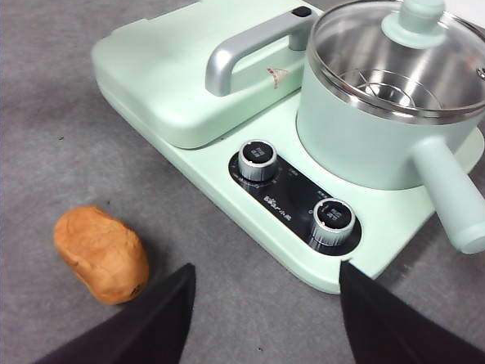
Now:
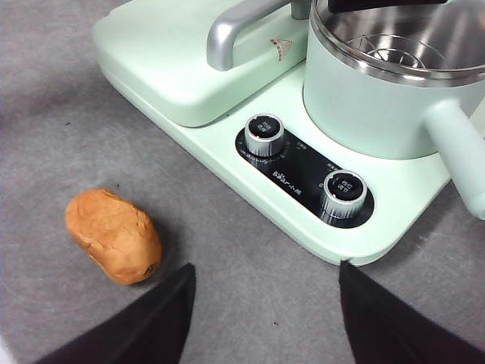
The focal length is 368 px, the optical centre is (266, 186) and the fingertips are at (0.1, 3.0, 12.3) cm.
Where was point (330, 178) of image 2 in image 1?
[320, 206]
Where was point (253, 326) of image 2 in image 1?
[238, 352]
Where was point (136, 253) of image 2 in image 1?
[124, 273]
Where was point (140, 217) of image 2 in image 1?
[129, 237]
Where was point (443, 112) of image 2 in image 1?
[430, 148]
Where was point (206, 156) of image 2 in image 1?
[198, 178]
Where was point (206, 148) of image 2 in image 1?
[199, 170]
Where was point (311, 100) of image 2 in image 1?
[304, 128]
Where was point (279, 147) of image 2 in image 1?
[271, 173]
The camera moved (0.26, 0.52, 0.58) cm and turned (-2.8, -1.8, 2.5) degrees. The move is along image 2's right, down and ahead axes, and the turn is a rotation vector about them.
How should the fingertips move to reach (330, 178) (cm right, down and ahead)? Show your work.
Same point in image 1: (320, 206)
Lens distortion: small
With the camera's turn undone = (320, 206) rotated by (2.8, 1.8, -2.5) degrees = (332, 185)
Parallax in y = 185 - 178 = 7 px, too small to triangulate
Estimated depth ≈ 27.9 cm
Right of the camera = (x - centre x) × depth / focal length = (330 - 266) × 27.9 / 368 = 4.9 cm
Down from the camera = (y - centre y) × depth / focal length = (178 - 186) × 27.9 / 368 = -0.6 cm
Offset = (right, down, depth) - fingertips = (4.9, -0.6, 27.9) - (0.1, 3.0, 12.3) = (4.8, -3.6, 15.6) cm
Between the fingers? no
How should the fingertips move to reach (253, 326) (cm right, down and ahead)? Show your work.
Same point in image 1: (238, 352)
Lens distortion: small
With the camera's turn undone = (238, 352) rotated by (2.8, 1.8, -2.5) degrees = (257, 331)
Parallax in y = 331 - 326 = 5 px, too small to triangulate
Estimated depth ≈ 28.6 cm
Right of the camera = (x - centre x) × depth / focal length = (253 - 266) × 28.6 / 368 = -1.0 cm
Down from the camera = (y - centre y) × depth / focal length = (326 - 186) × 28.6 / 368 = 10.9 cm
Offset = (right, down, depth) - fingertips = (-1.0, 10.9, 28.6) - (0.1, 3.0, 12.3) = (-1.1, 7.9, 16.3) cm
Between the fingers? no
